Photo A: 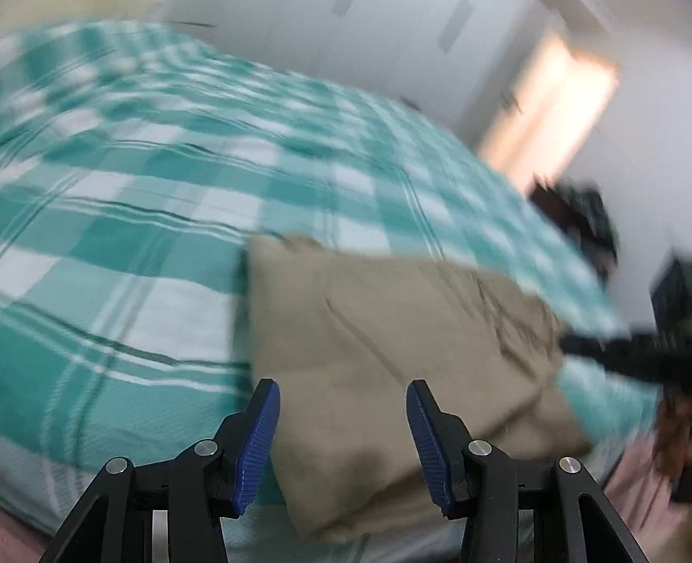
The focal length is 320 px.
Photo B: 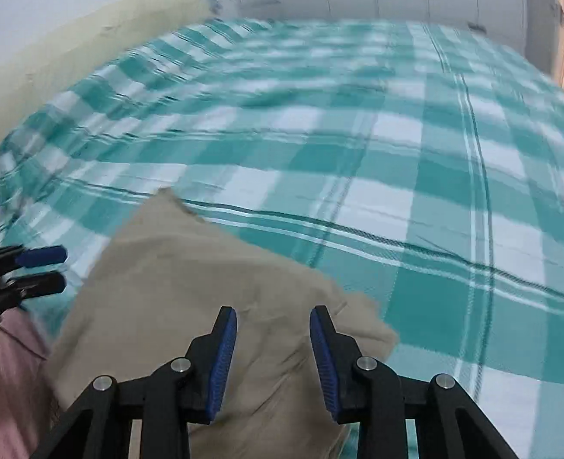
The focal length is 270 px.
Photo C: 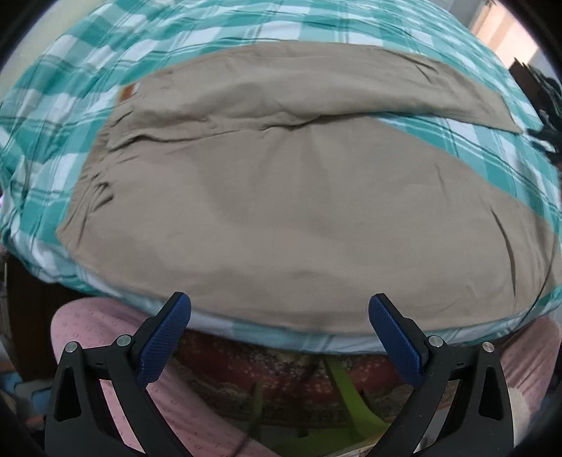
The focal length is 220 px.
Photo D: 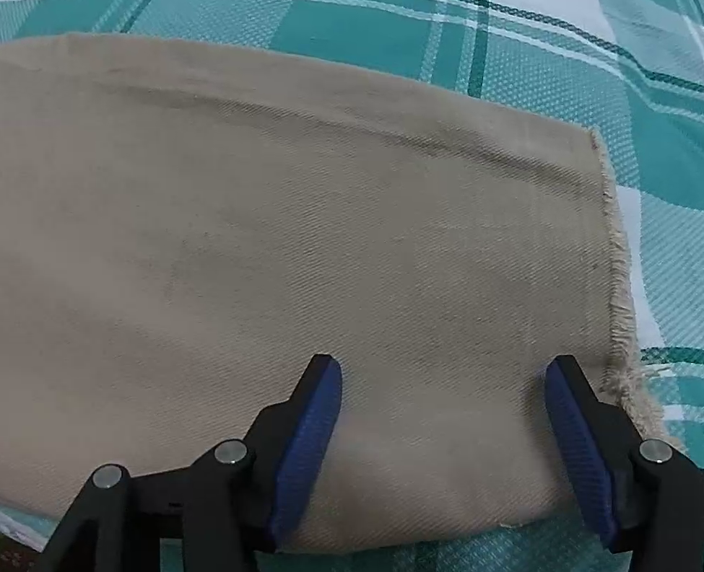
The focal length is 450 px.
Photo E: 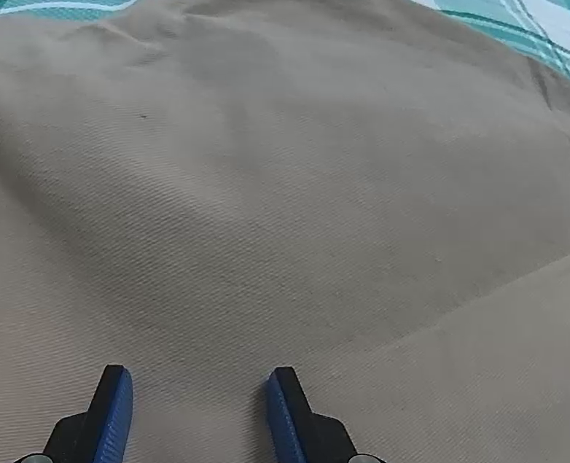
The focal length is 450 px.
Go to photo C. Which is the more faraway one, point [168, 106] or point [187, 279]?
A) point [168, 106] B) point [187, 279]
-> A) point [168, 106]
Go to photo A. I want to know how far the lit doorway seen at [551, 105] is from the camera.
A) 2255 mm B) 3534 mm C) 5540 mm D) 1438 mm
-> A) 2255 mm
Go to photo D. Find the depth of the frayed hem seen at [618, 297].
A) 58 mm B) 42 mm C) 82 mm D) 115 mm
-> D) 115 mm
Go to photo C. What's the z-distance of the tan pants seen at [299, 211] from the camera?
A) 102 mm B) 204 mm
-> B) 204 mm
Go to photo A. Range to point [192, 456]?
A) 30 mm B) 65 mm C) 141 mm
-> B) 65 mm
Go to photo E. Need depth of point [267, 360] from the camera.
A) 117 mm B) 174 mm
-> A) 117 mm
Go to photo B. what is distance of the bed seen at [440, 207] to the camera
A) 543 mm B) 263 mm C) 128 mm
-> B) 263 mm
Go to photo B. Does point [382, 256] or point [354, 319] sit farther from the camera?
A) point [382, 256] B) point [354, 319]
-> A) point [382, 256]
